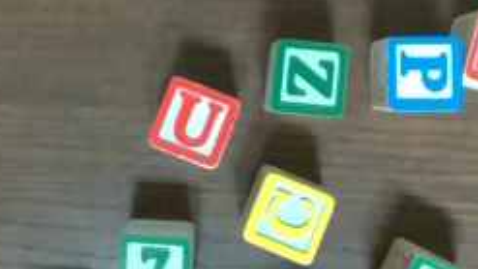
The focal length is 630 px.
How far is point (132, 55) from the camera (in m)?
0.289
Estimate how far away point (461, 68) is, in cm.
25.4
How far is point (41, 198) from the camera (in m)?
0.287
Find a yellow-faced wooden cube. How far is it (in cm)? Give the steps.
Location: (289, 209)
Opposite edges: (249, 200), (324, 230)
Apparent size = sqrt((324 - 249)^2 + (230 - 200)^2) = 81 px
True size: about 3.3 cm
Distance from the camera = focal length * true size / apparent size = 630 * 3.3 / 81 = 25.7 cm
